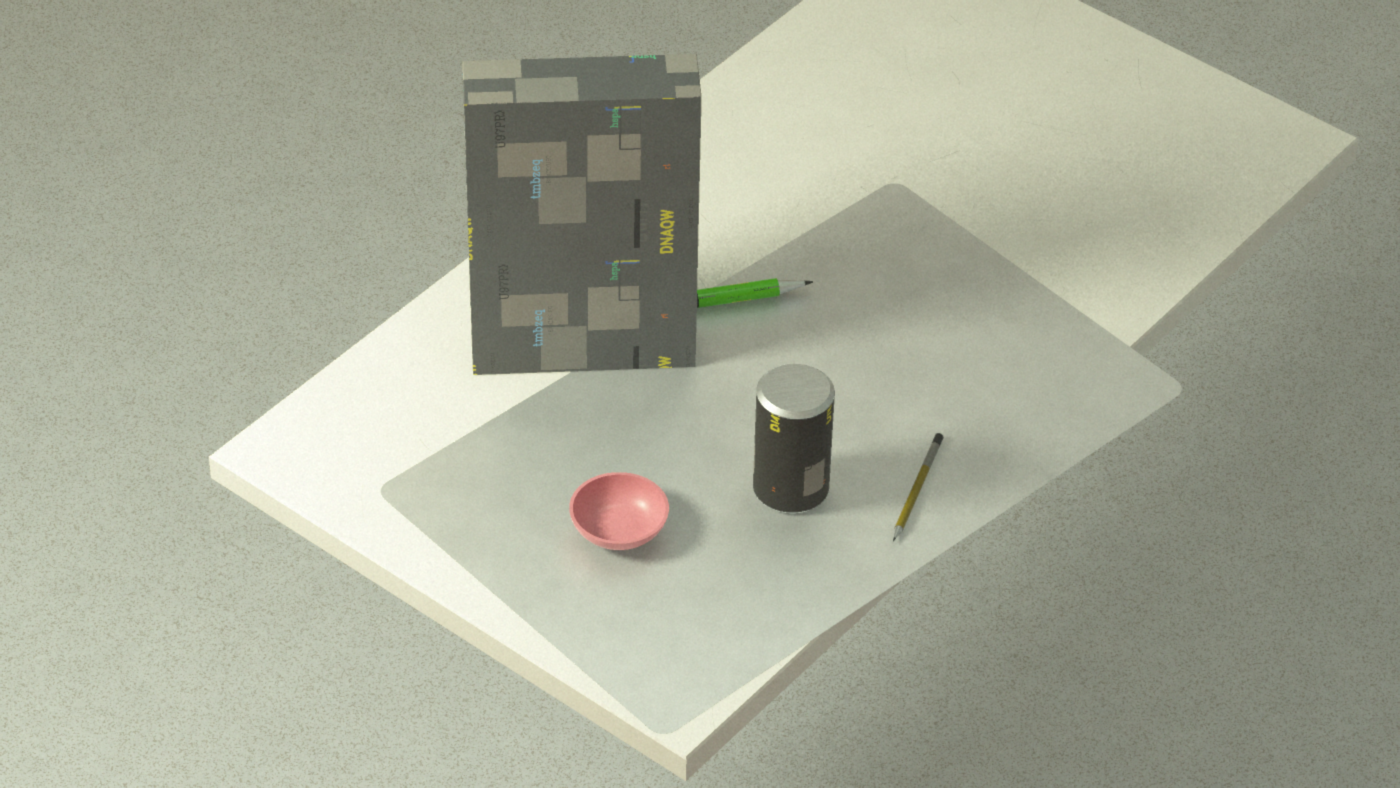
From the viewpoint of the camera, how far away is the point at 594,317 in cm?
338.1

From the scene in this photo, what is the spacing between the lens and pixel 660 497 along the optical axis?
328.3 centimetres

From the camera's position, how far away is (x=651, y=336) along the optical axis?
340.2 cm

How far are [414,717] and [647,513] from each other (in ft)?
2.742

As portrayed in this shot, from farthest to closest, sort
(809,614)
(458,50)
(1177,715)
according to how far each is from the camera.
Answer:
(458,50) → (1177,715) → (809,614)

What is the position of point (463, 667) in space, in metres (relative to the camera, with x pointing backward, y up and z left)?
(-4.103, -0.291, 0.252)

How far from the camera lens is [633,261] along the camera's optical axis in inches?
131.43

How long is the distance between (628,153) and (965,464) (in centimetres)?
40.5

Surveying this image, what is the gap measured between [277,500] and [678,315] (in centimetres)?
38.7

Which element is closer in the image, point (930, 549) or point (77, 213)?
point (930, 549)

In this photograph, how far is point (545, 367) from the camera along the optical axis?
11.217 feet

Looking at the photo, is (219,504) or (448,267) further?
(448,267)

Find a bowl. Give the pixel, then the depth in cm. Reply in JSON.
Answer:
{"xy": [619, 510], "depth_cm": 329.8}

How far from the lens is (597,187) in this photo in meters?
3.276

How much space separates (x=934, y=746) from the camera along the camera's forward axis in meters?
4.035

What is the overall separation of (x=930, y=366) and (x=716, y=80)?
43.9 centimetres

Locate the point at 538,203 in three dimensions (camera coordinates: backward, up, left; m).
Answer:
(-3.284, 0.162, 0.138)

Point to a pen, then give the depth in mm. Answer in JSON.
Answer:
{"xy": [918, 484], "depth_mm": 3321}

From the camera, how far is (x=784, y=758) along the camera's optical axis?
4.020 m
